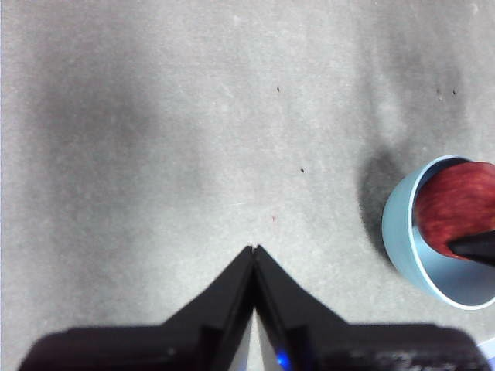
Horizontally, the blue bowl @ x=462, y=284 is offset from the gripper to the right.
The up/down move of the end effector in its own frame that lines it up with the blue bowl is 11 cm down.
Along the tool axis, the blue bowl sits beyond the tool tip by 14 cm.
